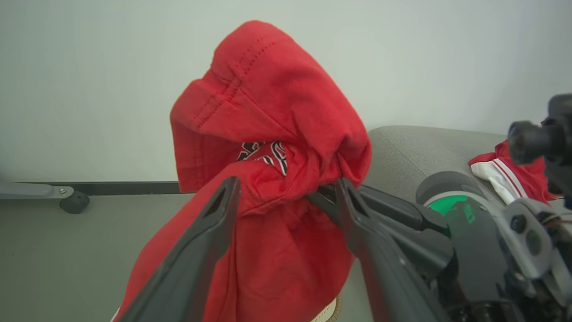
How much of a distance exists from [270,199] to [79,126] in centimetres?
70.8

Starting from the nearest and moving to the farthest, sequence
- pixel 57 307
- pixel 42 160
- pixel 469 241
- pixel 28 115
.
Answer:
1. pixel 469 241
2. pixel 57 307
3. pixel 28 115
4. pixel 42 160

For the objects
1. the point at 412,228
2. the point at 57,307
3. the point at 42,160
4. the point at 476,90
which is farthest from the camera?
the point at 476,90

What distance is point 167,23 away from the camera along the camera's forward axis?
0.524 metres

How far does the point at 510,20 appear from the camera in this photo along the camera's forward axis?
704 mm

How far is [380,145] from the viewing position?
69.3cm

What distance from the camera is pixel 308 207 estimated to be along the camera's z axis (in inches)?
5.65

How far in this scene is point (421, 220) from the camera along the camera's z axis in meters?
0.135

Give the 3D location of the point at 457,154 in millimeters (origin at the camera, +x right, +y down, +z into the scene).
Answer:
(457, -17, 627)

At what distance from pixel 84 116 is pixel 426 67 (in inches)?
37.68

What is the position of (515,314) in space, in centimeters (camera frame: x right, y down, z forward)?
(8.9, 5.9, 8.3)

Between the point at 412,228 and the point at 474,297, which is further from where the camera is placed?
the point at 412,228

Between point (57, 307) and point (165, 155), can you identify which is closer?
point (57, 307)

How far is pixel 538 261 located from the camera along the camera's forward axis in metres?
0.089

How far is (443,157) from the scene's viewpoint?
2.003ft

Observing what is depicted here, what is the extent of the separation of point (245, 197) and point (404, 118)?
857mm

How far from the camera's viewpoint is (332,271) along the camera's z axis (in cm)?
15.2

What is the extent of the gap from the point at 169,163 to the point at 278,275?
2.247ft

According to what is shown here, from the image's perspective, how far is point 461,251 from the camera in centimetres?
11.2

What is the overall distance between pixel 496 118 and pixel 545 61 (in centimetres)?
24.3

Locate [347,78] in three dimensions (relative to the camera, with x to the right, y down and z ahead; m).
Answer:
(0.180, -0.237, 0.704)

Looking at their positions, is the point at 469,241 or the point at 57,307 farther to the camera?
the point at 57,307

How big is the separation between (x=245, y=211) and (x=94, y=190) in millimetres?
802
